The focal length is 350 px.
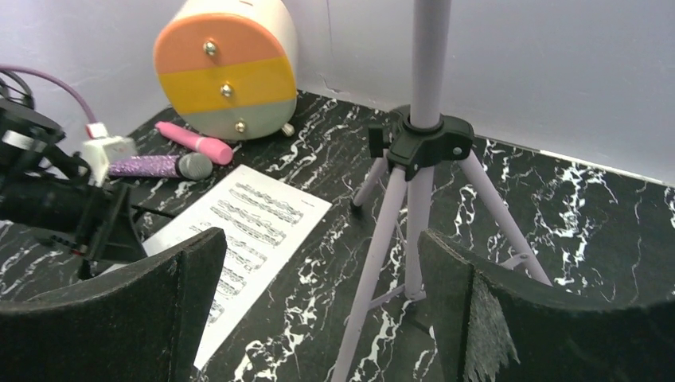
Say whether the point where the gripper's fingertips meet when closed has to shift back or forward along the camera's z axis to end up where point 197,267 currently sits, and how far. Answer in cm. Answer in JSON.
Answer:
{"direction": "back", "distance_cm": 2.9}

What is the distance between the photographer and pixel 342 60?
71.5 centimetres

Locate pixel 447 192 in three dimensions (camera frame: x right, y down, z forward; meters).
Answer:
(0.176, -0.003, 0.554)

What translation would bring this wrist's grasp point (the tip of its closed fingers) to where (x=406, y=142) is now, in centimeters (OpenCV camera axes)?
(5.2, -5.1, 7.4)

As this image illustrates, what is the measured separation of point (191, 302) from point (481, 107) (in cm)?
61.5

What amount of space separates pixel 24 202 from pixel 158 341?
381mm

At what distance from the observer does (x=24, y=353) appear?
0.055m

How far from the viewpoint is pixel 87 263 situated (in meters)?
0.536

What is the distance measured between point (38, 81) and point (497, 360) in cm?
84.8

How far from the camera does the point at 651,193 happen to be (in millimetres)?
504

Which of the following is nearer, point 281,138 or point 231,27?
point 231,27

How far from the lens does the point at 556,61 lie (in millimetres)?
503

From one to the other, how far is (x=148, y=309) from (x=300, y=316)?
0.385 metres

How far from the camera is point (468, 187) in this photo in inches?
21.86

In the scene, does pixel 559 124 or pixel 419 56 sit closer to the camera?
pixel 419 56

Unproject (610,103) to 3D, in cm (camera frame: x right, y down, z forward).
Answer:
(39.9, -13.3, 50.0)

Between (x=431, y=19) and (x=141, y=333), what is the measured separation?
0.582 ft

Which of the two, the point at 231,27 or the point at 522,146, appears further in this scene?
the point at 522,146

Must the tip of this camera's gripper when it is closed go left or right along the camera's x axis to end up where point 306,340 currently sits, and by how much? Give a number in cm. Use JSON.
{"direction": "left", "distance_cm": 3.2}

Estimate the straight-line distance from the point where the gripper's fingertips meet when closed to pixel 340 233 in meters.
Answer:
0.383

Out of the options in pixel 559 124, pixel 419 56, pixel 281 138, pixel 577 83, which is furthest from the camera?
pixel 281 138

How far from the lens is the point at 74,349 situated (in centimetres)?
6.4

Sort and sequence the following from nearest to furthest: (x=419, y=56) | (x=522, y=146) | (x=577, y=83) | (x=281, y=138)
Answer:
1. (x=419, y=56)
2. (x=577, y=83)
3. (x=522, y=146)
4. (x=281, y=138)

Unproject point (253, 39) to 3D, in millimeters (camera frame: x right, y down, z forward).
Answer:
(-131, -240, 532)

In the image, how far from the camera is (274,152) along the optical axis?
67.2cm

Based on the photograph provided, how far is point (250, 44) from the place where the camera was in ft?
1.760

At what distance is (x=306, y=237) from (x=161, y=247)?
0.781 ft
